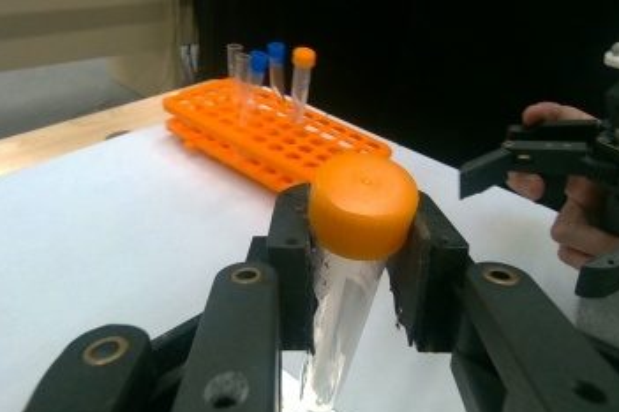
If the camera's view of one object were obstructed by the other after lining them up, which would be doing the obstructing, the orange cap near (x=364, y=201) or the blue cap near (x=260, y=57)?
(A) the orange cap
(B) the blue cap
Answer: A
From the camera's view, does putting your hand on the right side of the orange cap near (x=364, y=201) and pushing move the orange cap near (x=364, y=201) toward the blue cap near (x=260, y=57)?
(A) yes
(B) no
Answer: A
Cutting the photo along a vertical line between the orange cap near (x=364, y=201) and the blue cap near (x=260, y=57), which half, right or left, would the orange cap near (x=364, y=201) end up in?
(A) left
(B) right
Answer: B
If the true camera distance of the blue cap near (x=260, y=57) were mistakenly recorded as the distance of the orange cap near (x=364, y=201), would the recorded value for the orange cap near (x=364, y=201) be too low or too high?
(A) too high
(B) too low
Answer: A
